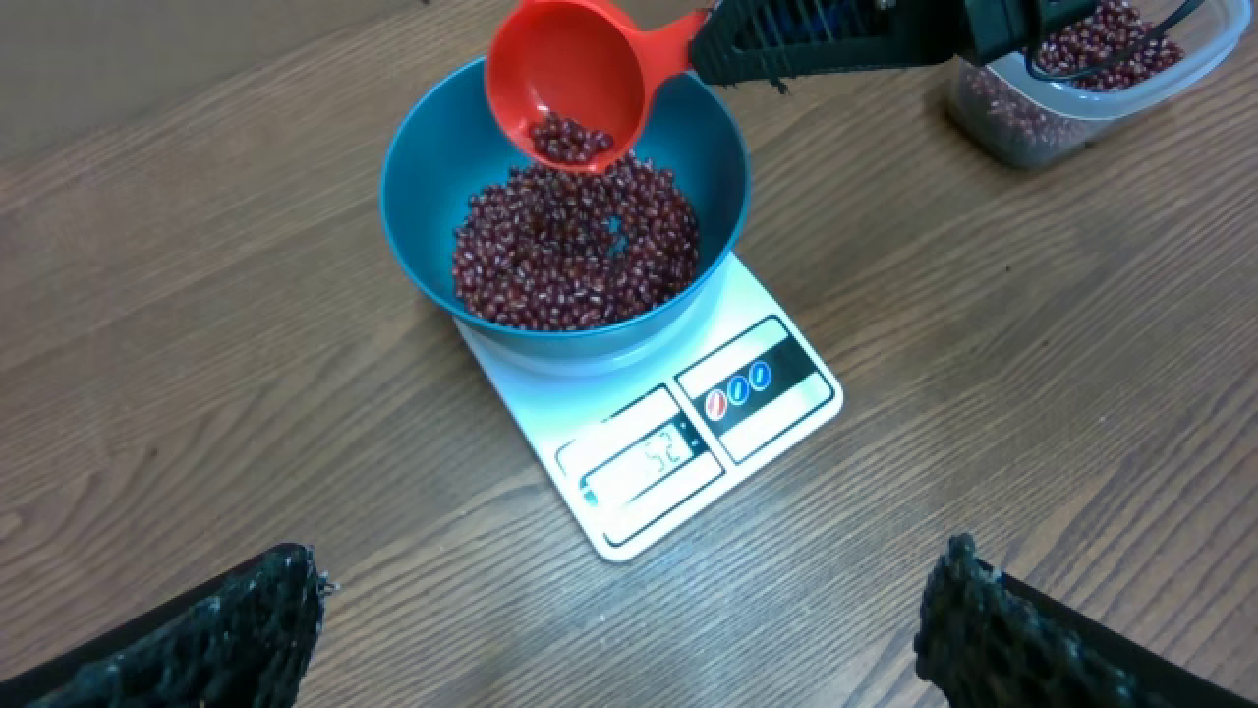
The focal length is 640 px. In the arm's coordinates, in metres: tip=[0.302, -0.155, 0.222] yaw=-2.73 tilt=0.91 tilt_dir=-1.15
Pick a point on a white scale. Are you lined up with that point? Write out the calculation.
White scale: at (653, 423)
Going straight down, the gripper lands at: (631, 640)
Offset right in the image ≈ 0.010 m
Offset up in the image ≈ 0.101 m
Image right, in the arm's axes = (cos(yaw), sin(yaw)) = (cos(-2.73), sin(-2.73)) = (-0.916, -0.400)
Image up, in the arm's axes = (-sin(yaw), cos(yaw)) = (0.400, -0.916)
Move = offset right × image right + offset up × image up = 0.010 × (-0.916, -0.400) + 0.101 × (0.400, -0.916) = (0.031, -0.097) m
Target = tip + move = (0.302, -0.155) + (0.031, -0.097) = (0.333, -0.252) m
Distance to move = √(0.031² + (-0.097)²) = 0.102 m
Lined up (within 0.02 m)? 0.102 ≥ 0.02, so no
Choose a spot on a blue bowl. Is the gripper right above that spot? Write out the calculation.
Blue bowl: at (453, 154)
Going straight down, the gripper lands at: (631, 640)
Offset right in the image ≈ -0.094 m
Offset up in the image ≈ 0.228 m
Image right, in the arm's axes = (cos(yaw), sin(yaw)) = (cos(-2.73), sin(-2.73)) = (-0.916, -0.400)
Image up, in the arm's axes = (-sin(yaw), cos(yaw)) = (0.400, -0.916)
Move = offset right × image right + offset up × image up = -0.094 × (-0.916, -0.400) + 0.228 × (0.400, -0.916) = (0.177, -0.171) m
Target = tip + move = (0.302, -0.155) + (0.177, -0.171) = (0.479, -0.326) m
Distance to move = √(0.177² + (-0.171)²) = 0.246 m
Lined up (within 0.02 m)? 0.246 ≥ 0.02, so no
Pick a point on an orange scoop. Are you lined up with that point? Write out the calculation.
Orange scoop: at (578, 65)
Going straight down, the gripper lands at: (631, 640)
Offset right in the image ≈ -0.020 m
Offset up in the image ≈ 0.196 m
Image right, in the arm's axes = (cos(yaw), sin(yaw)) = (cos(-2.73), sin(-2.73)) = (-0.916, -0.400)
Image up, in the arm's axes = (-sin(yaw), cos(yaw)) = (0.400, -0.916)
Move = offset right × image right + offset up × image up = -0.020 × (-0.916, -0.400) + 0.196 × (0.400, -0.916) = (0.097, -0.172) m
Target = tip + move = (0.302, -0.155) + (0.097, -0.172) = (0.399, -0.327) m
Distance to move = √(0.097² + (-0.172)²) = 0.197 m
Lined up (within 0.02 m)? 0.197 ≥ 0.02, so no
